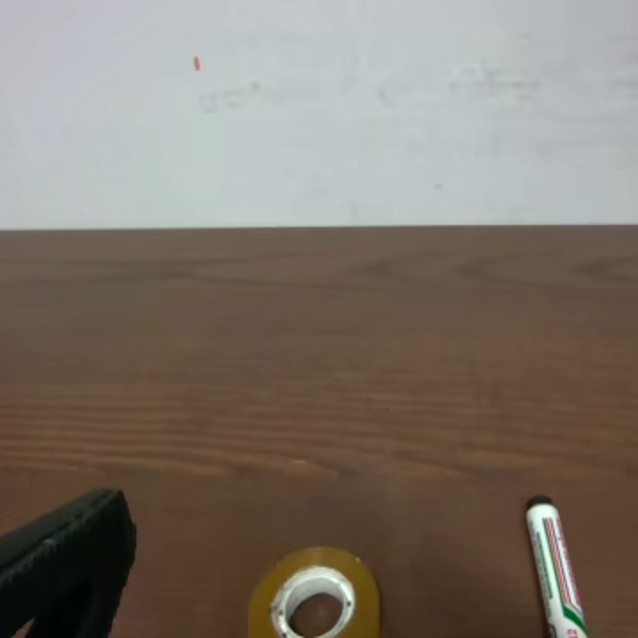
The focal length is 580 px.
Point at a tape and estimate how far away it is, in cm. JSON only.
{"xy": [321, 569], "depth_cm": 25.2}
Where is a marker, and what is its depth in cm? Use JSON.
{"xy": [544, 530], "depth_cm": 26.9}
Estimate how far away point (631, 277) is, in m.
0.51
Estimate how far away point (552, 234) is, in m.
0.59
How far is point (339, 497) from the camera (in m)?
0.31
